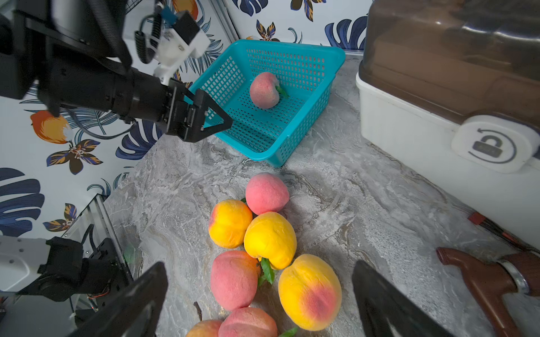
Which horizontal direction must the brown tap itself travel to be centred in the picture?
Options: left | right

left

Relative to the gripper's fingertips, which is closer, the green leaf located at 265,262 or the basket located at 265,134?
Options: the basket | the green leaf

the green leaf

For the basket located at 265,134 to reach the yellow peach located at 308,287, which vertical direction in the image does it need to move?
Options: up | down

down

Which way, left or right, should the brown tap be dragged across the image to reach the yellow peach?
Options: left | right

left

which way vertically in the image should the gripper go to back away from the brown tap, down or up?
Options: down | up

up

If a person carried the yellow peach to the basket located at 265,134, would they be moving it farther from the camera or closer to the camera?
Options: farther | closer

farther

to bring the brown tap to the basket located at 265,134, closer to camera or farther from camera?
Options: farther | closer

farther

